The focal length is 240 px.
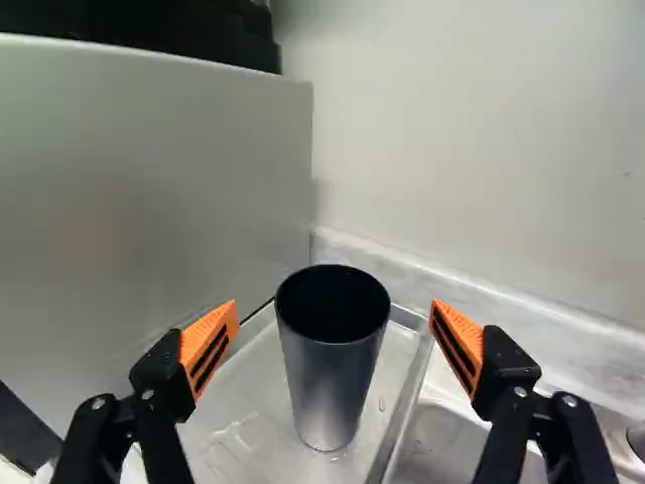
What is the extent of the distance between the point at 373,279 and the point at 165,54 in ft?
0.752

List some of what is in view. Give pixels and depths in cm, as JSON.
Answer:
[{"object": "dark metallic cup", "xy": [331, 388], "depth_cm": 17.5}, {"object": "shallow metal tray", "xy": [398, 367], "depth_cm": 31.6}, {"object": "wall", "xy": [475, 151], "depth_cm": 30.2}]

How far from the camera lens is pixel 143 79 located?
161mm

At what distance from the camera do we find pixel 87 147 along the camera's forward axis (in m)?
0.147

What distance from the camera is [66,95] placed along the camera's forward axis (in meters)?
0.131

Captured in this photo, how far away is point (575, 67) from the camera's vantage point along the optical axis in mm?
229

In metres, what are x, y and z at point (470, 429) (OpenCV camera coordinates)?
(0.159, 0.203, 0.272)

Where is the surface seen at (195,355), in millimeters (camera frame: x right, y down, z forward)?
(-70, 53, 123)

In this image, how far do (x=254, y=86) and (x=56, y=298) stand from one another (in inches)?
9.32

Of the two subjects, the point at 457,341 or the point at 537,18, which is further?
the point at 537,18

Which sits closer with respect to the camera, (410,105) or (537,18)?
(537,18)

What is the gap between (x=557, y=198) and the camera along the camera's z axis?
278 mm

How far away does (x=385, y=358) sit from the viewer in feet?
1.089

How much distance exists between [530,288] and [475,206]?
139 mm

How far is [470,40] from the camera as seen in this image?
0.263m

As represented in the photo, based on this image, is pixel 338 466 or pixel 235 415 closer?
pixel 338 466

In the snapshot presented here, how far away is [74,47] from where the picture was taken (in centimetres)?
12.8

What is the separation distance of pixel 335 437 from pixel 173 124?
0.301 m
